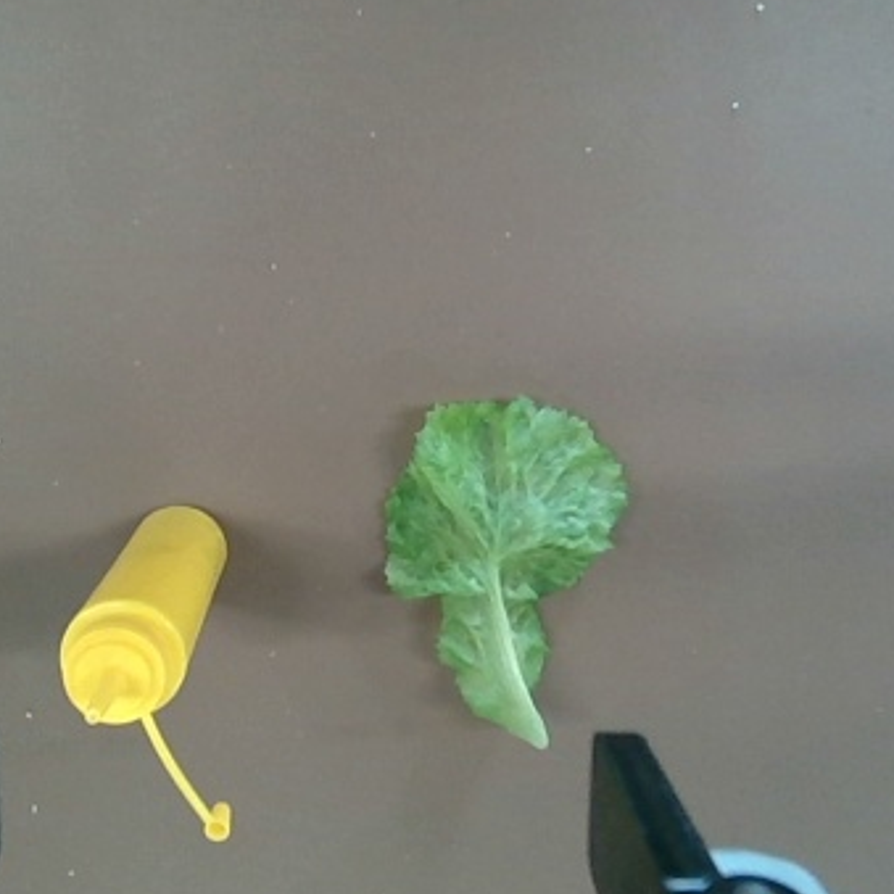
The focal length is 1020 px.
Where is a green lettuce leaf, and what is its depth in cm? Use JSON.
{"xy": [507, 499], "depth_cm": 49.9}
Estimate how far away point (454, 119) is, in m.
0.484
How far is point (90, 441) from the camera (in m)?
0.508
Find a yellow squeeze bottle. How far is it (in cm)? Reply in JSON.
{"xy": [127, 650], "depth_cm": 36.8}
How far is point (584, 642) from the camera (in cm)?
53.2
